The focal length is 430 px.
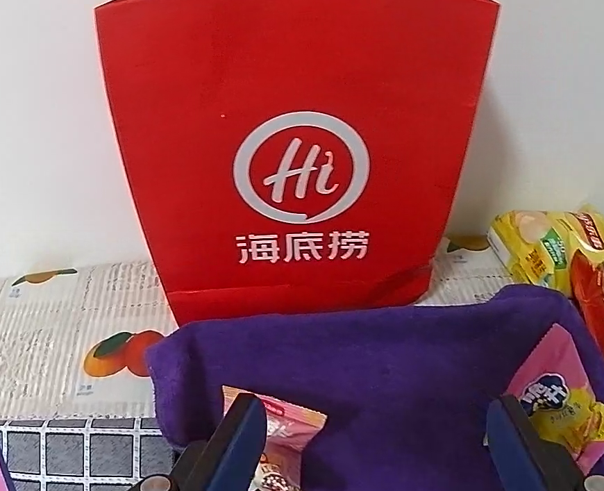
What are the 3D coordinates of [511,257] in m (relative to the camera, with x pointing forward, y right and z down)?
(0.405, 0.216, 0.009)

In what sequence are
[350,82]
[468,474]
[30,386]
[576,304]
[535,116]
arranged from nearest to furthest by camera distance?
[350,82] < [468,474] < [30,386] < [576,304] < [535,116]

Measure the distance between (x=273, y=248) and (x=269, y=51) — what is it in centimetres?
14.4

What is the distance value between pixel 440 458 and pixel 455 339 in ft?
0.339

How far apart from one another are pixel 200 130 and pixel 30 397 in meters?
0.276

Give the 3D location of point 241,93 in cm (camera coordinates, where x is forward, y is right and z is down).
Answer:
(22.7, -3.6, -8.5)

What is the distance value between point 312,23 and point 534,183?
1.195 ft

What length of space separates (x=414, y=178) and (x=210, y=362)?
7.96 inches

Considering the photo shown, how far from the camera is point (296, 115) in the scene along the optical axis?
0.240 metres

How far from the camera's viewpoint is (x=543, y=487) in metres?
0.062

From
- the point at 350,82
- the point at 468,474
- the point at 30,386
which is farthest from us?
the point at 30,386

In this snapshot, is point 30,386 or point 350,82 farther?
point 30,386

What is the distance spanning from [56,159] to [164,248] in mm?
172

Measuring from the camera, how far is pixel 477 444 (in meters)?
0.272

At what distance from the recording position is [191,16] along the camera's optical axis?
0.195 meters

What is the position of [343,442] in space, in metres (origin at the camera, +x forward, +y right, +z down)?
(0.281, 0.026, 0.140)

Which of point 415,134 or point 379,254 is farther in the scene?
point 379,254

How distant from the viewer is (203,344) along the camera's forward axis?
0.318 m

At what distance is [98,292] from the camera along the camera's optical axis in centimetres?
40.4

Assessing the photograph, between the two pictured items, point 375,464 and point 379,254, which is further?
point 379,254

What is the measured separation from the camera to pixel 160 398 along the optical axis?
0.906 ft

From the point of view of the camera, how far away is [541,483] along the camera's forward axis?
0.208ft

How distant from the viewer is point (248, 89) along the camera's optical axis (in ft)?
0.743
